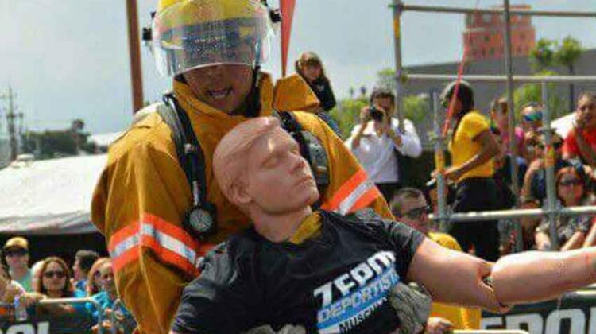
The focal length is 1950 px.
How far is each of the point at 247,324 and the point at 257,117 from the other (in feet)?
2.53

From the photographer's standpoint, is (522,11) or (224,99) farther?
(522,11)

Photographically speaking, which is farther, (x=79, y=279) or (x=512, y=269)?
(x=79, y=279)

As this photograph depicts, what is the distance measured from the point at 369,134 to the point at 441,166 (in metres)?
1.45

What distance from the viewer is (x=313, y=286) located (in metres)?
4.80

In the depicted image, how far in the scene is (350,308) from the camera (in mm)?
4795

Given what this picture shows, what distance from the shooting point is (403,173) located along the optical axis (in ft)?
45.3

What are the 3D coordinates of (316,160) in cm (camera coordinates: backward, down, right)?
(-536, -2, 5)

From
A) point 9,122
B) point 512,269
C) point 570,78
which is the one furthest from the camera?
point 9,122

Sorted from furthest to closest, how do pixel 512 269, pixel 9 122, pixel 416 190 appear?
pixel 9 122 → pixel 416 190 → pixel 512 269

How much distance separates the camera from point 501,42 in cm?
1663

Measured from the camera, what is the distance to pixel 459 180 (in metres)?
12.7

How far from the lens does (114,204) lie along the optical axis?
533cm

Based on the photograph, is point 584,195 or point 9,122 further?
point 9,122

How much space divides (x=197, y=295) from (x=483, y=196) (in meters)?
7.88

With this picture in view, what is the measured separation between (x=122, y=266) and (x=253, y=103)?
611mm

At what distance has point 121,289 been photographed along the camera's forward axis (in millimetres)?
5284

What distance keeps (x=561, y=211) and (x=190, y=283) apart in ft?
23.2

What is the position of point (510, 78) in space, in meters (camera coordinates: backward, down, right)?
(-13.44, -0.61, 1.47)

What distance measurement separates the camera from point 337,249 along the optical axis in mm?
4882

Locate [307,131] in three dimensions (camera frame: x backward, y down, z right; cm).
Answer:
(-549, -10, 3)

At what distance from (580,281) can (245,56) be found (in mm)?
1422

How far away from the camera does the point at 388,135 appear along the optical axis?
1346cm
